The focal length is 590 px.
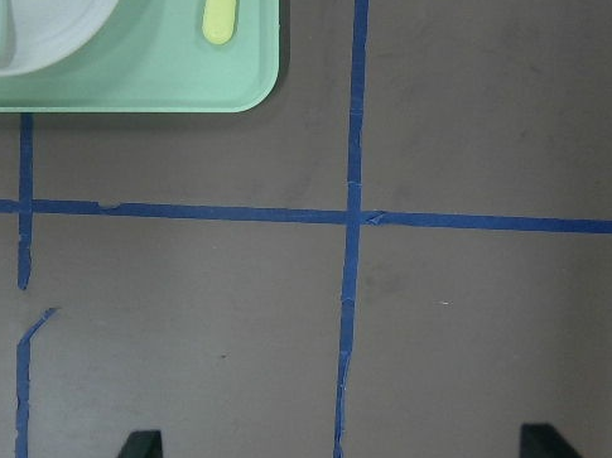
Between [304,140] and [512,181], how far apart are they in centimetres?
15.8

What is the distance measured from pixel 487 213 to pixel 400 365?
0.131m

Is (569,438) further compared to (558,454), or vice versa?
(569,438)

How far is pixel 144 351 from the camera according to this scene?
1.444ft

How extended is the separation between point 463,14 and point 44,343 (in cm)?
39.7

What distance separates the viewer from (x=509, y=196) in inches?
17.33

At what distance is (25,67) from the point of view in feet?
1.358

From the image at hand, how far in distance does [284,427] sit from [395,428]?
8.5cm

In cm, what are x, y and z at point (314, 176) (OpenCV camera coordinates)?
(0.6, -3.9, 43.6)

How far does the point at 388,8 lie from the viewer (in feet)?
1.411

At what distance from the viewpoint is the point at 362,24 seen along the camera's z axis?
430 millimetres

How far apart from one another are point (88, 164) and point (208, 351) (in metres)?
0.166

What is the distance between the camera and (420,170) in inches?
17.22

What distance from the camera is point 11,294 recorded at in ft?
1.429

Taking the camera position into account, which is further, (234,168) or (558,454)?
(234,168)

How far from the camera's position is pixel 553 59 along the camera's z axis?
17.12 inches

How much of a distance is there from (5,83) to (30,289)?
153 millimetres

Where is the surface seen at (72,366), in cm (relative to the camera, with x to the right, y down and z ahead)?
(-17.7, 10.4, 44.0)

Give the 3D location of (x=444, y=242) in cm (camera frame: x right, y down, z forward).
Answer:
(10.4, 1.0, 44.1)

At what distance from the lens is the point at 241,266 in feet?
1.438

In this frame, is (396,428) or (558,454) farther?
(396,428)
